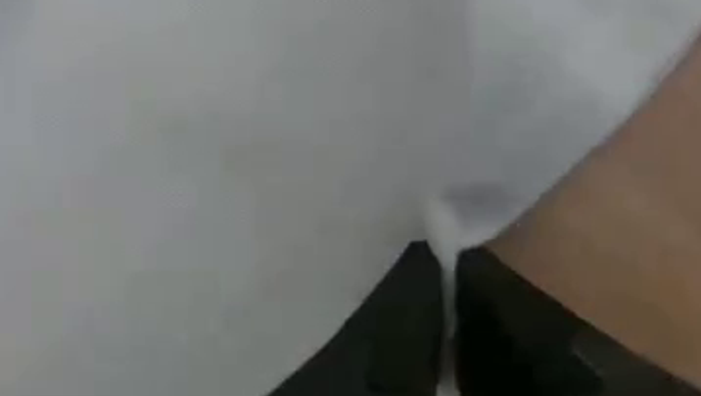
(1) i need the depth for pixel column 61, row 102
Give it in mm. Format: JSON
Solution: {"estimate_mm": 111}
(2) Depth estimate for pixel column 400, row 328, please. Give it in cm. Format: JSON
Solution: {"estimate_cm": 7.3}
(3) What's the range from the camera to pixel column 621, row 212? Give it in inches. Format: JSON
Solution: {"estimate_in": 4.1}
